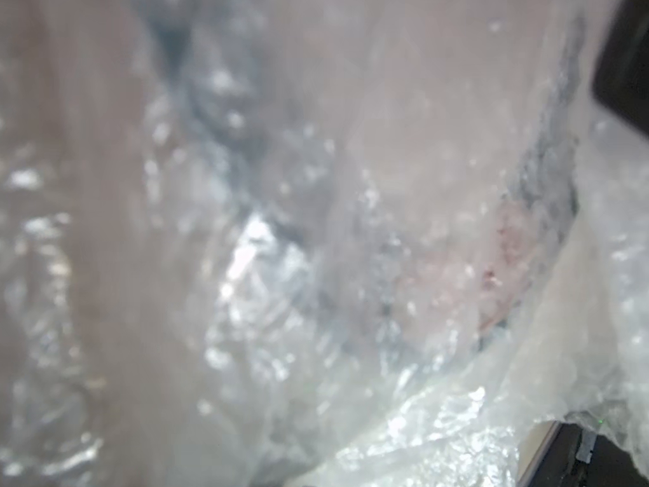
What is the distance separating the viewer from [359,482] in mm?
118

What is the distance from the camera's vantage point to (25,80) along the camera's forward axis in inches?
2.07

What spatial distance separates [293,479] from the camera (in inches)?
3.83

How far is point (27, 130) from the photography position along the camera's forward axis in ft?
0.176

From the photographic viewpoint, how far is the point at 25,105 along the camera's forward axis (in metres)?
0.053
